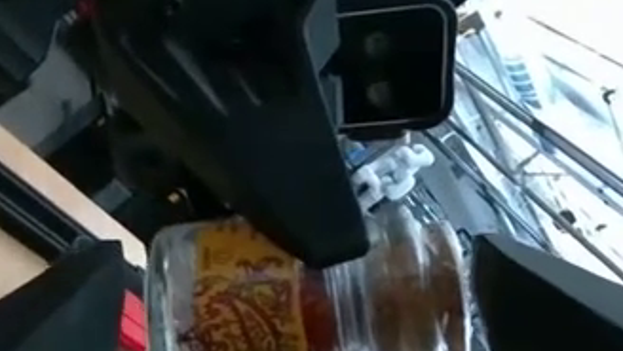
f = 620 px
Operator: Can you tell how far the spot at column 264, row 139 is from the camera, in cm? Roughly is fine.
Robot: approximately 13cm
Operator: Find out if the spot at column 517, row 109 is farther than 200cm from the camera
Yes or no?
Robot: yes
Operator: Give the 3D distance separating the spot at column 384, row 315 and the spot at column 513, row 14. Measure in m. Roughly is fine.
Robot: approximately 5.47m
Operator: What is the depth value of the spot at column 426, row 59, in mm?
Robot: approximately 208mm
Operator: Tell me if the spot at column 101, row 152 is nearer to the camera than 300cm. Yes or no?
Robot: yes
